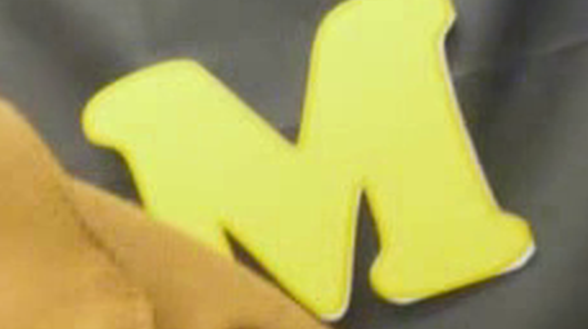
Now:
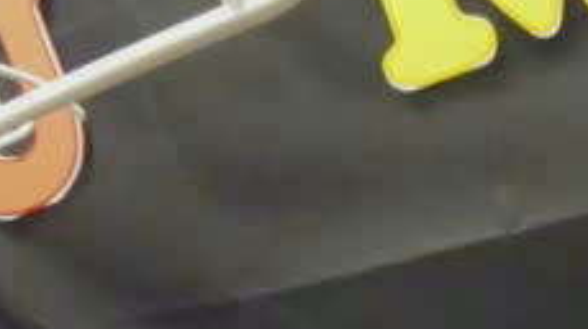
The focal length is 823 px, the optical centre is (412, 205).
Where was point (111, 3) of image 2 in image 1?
out of view
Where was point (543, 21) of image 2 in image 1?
[329, 304]
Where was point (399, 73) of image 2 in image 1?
out of view
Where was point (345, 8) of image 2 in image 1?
hidden
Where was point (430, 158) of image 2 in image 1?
out of view
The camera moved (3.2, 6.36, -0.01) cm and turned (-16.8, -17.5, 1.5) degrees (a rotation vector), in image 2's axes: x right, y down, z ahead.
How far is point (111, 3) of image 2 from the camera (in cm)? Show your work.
Same point in image 1: out of view, so can't triangulate
Depth ≈ 80.4 cm
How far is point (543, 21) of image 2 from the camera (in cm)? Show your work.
Same point in image 1: (329, 304)
Lens distortion: too large to triangulate
Depth ≈ 70.3 cm
